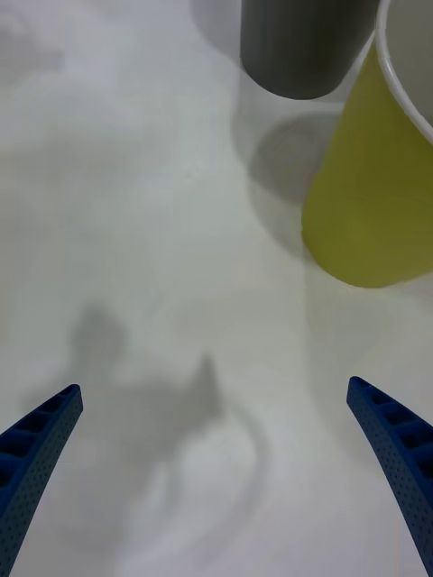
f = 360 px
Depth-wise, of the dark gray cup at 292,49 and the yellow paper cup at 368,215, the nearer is the yellow paper cup.
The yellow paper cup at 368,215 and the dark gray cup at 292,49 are 26.1 centimetres apart.
